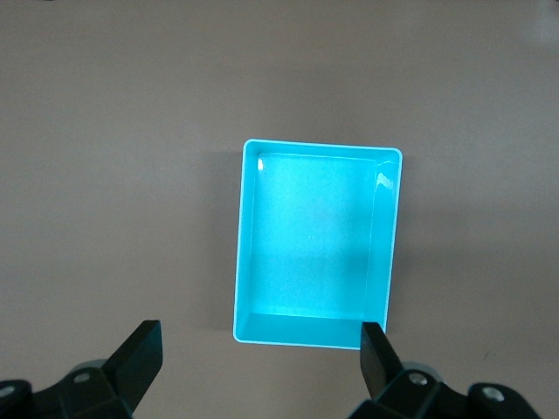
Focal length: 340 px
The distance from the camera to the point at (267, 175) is 61.7 centimetres.
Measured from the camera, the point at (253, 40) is 59.8 centimetres away.
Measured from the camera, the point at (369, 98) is 60.5 centimetres away.
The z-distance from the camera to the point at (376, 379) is 12.4 centimetres.
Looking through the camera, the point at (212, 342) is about 64.4 centimetres away.
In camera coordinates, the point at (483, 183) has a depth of 61.7 centimetres.
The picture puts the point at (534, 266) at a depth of 62.9 centimetres.
